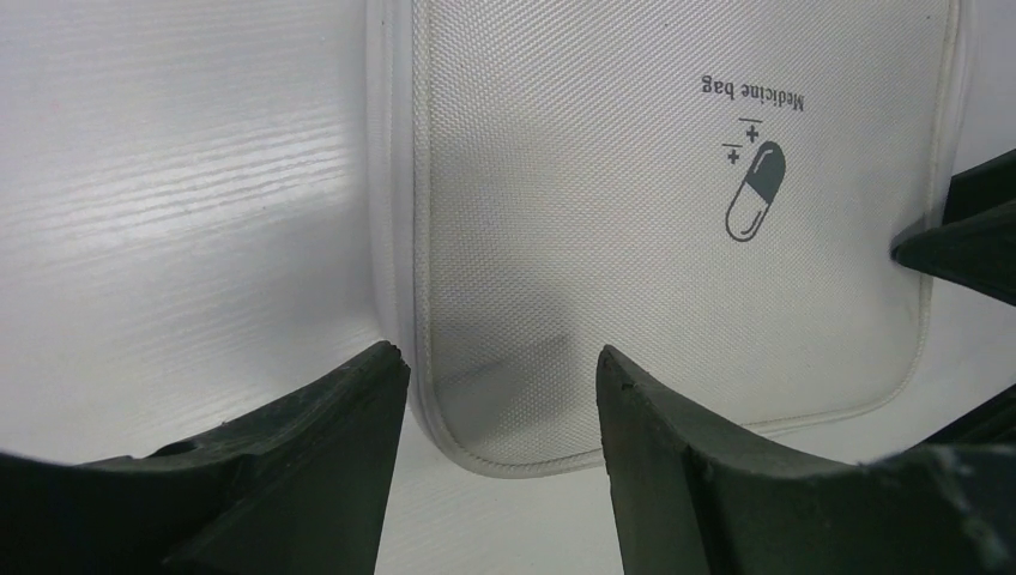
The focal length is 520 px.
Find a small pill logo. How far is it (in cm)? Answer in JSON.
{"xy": [763, 179], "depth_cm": 20.2}
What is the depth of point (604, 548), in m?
0.321
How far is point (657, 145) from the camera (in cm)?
18.3
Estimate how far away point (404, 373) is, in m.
0.145
